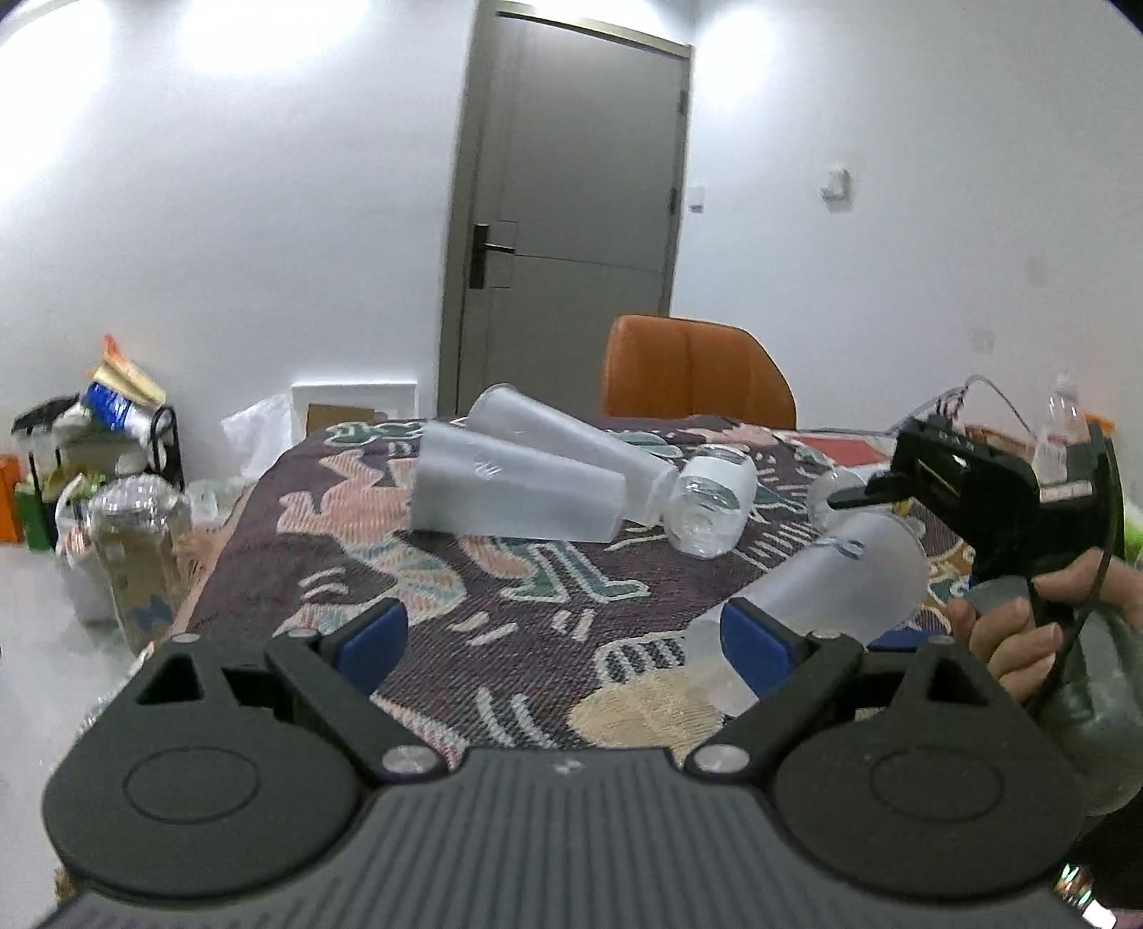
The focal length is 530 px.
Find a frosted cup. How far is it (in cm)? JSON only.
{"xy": [478, 485], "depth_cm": 34.7}
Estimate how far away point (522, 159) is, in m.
1.595
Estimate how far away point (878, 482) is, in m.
0.247
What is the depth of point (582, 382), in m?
1.950
